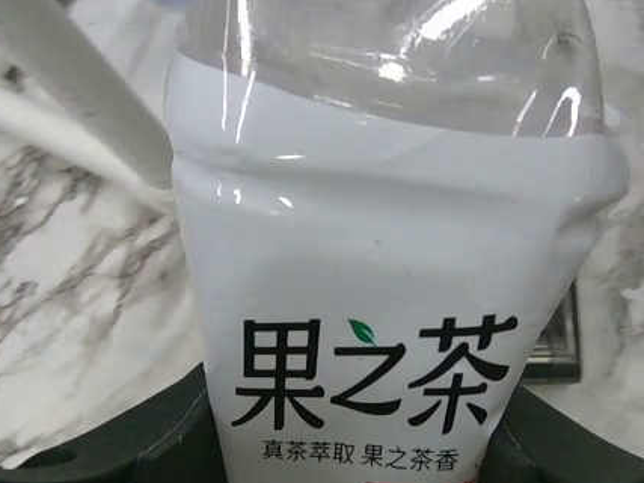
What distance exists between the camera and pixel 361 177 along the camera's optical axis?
2.89 inches

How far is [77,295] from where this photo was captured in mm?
355

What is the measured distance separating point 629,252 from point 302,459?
261mm

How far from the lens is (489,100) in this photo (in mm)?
75

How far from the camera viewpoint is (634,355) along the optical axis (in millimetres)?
276

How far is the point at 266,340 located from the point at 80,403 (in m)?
0.287

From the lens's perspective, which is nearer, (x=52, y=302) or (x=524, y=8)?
(x=524, y=8)

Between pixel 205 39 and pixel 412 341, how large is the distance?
0.159 feet

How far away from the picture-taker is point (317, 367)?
0.276ft

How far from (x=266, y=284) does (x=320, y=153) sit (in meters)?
0.020

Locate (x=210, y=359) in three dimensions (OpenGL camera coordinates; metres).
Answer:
(-0.017, -0.018, -0.092)

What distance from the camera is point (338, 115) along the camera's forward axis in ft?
0.241

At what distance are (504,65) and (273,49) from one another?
0.030m

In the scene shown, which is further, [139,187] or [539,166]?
[139,187]

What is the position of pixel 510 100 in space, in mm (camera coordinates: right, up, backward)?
(24, 18, -75)

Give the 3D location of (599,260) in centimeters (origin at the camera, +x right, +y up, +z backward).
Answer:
(14.5, -1.0, -29.5)

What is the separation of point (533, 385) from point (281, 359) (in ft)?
0.745

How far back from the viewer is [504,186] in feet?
0.237

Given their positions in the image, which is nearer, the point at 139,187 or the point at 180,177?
the point at 180,177

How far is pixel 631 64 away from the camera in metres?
0.327

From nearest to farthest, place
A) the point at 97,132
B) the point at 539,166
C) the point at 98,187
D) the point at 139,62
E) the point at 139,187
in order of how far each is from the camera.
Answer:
the point at 539,166, the point at 97,132, the point at 139,187, the point at 98,187, the point at 139,62

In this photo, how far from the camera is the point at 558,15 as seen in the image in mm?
81

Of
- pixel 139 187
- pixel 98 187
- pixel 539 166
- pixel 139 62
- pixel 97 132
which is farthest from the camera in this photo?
pixel 139 62
